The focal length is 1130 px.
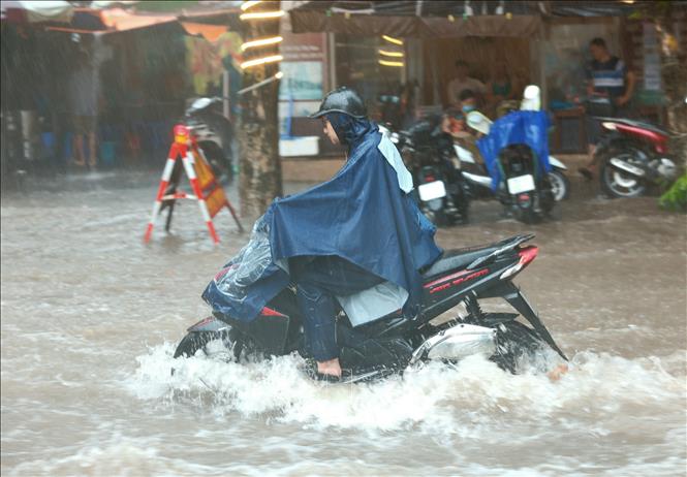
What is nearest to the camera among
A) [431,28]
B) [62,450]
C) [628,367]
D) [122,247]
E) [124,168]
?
[62,450]

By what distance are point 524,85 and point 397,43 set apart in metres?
2.06

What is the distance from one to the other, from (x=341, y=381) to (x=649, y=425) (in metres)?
1.50

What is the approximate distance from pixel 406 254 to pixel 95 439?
1.75 metres

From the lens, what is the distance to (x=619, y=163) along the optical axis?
12969 mm

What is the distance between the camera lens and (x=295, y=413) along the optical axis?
5.68m

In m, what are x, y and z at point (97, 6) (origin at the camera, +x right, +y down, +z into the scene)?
(-4.23, -3.99, 19.44)

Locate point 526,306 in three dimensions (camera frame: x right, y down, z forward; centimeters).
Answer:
(91, 34, 563)

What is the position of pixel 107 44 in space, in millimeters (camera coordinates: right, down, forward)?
(-4625, -3803, 22188)

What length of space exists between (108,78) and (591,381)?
18.1 metres

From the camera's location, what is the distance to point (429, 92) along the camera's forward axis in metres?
17.6

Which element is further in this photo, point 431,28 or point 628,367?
point 431,28

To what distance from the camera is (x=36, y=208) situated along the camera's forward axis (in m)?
14.5

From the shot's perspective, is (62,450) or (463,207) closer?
(62,450)

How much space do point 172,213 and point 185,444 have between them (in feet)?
21.8

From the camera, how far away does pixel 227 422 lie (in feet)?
18.6

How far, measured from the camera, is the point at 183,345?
604cm

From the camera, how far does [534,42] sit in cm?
1700

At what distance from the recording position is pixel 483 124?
11812 mm

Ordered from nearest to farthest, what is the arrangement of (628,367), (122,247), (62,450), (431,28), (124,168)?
(62,450)
(628,367)
(122,247)
(431,28)
(124,168)

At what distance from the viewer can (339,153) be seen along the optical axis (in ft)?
55.6

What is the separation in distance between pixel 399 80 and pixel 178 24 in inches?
194

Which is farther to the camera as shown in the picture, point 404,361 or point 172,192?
point 172,192
